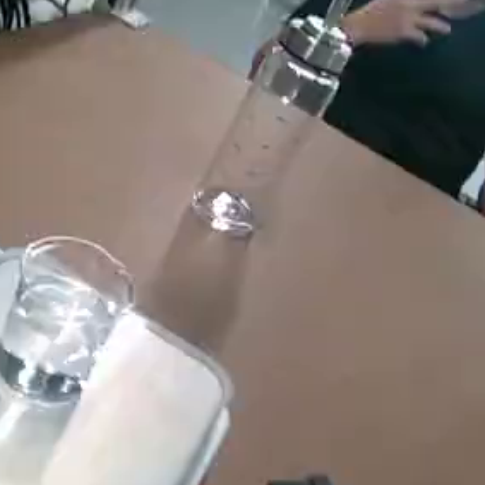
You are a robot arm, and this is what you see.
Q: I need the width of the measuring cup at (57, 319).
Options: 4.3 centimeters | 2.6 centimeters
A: 4.3 centimeters
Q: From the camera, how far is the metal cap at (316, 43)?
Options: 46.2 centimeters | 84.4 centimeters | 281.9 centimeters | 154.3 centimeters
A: 46.2 centimeters
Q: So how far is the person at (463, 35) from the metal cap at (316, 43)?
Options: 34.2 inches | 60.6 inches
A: 34.2 inches
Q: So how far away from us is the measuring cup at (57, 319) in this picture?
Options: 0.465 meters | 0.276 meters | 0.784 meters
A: 0.276 meters
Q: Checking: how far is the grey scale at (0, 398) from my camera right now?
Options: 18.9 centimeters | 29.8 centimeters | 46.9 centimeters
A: 29.8 centimeters
